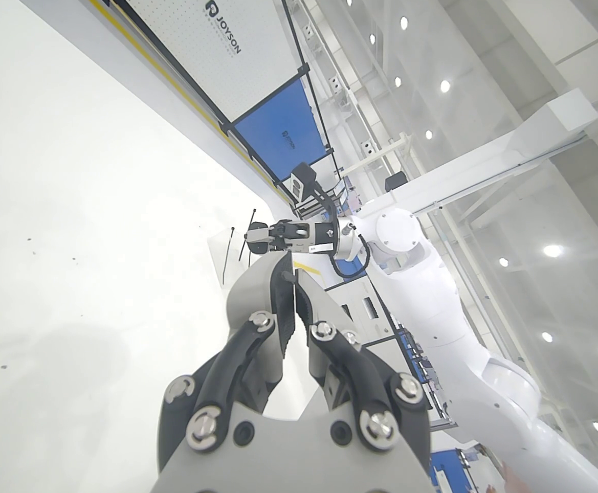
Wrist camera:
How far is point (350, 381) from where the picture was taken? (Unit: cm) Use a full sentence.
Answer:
Point (350, 381) lies at roughly 6.9 cm from the camera.
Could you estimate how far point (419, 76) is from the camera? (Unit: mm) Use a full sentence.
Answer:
Point (419, 76) is at a depth of 3523 mm.
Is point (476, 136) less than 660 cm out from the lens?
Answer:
Yes.
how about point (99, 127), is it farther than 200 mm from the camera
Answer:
Yes.
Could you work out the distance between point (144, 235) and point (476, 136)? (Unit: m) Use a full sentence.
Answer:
Point (144, 235) and point (476, 136) sit about 3.965 m from each other.
